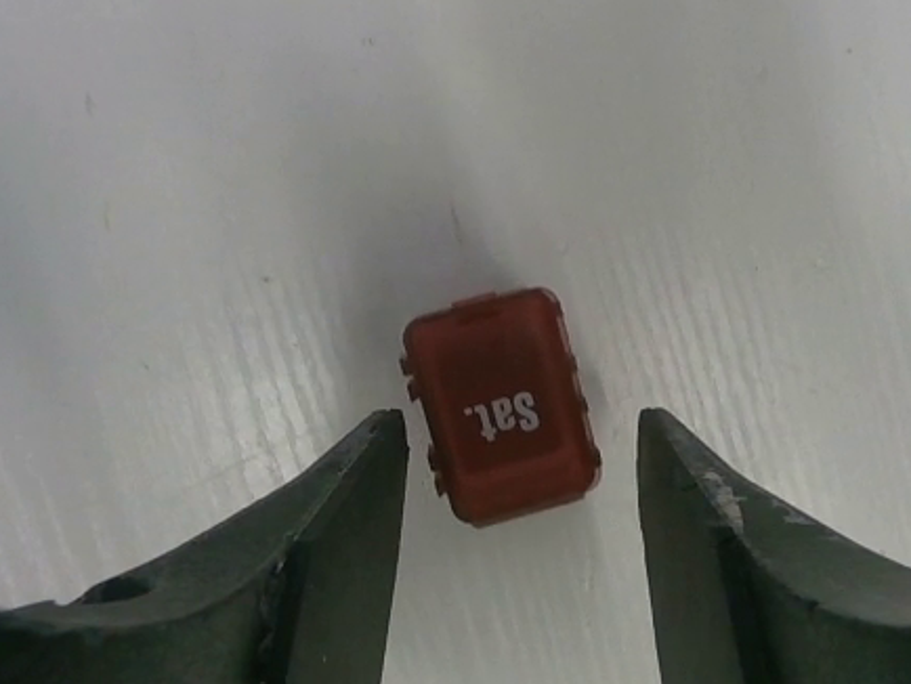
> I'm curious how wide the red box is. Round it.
3 centimeters
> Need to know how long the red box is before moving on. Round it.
4 centimeters
